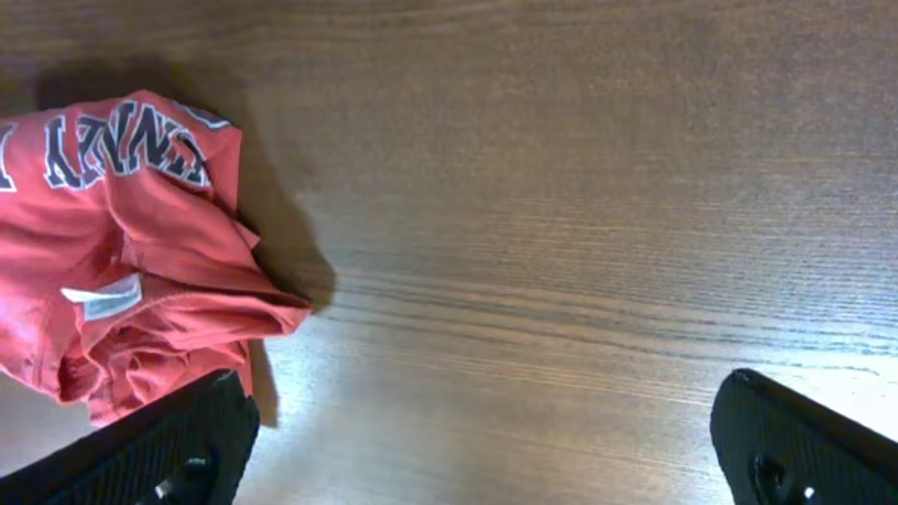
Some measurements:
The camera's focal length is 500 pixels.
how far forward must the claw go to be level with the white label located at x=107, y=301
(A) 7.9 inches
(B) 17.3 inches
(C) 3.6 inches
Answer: A
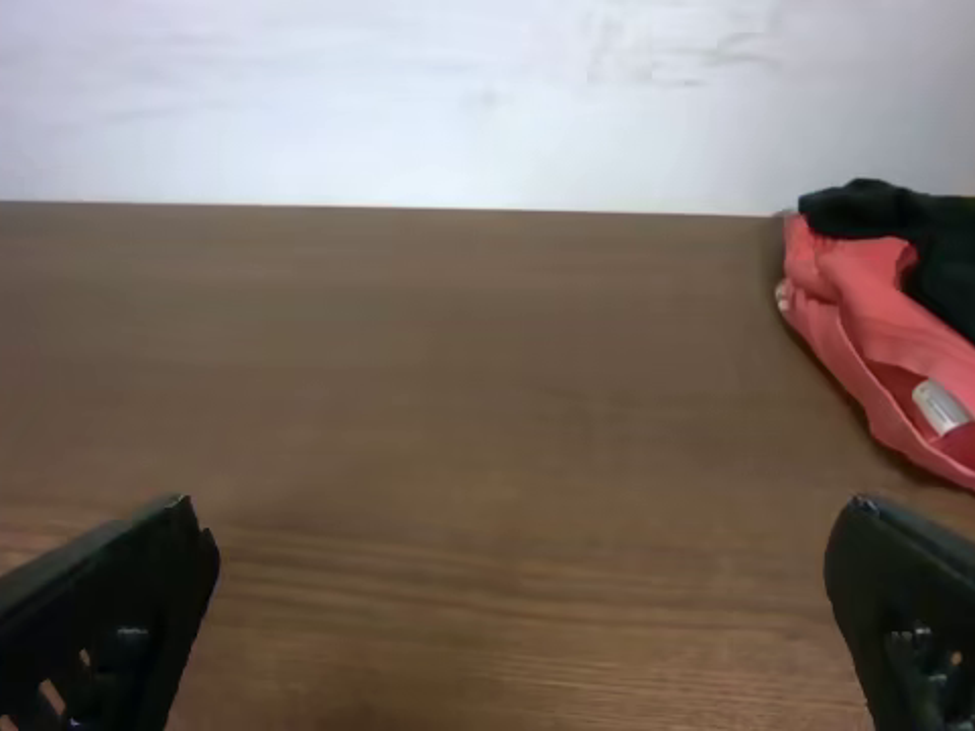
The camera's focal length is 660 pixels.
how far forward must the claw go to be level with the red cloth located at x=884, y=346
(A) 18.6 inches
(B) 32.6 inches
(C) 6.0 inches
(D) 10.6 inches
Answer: D
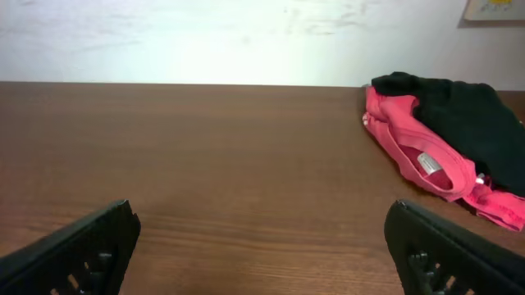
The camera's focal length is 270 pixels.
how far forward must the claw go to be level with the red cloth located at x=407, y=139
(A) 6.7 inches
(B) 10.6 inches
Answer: B
